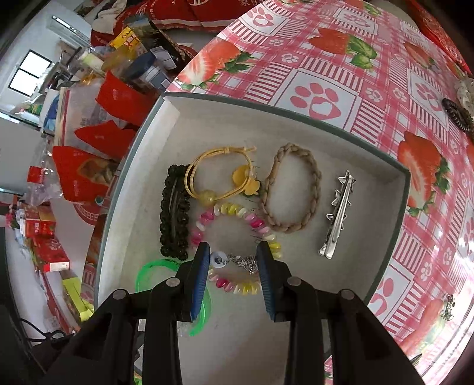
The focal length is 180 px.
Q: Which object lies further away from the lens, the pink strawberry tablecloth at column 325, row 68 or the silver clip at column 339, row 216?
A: The pink strawberry tablecloth
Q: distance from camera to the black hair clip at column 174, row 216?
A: 145 millimetres
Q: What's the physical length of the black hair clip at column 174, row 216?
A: 81 millimetres
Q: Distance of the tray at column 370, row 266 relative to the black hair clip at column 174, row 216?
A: 154 millimetres
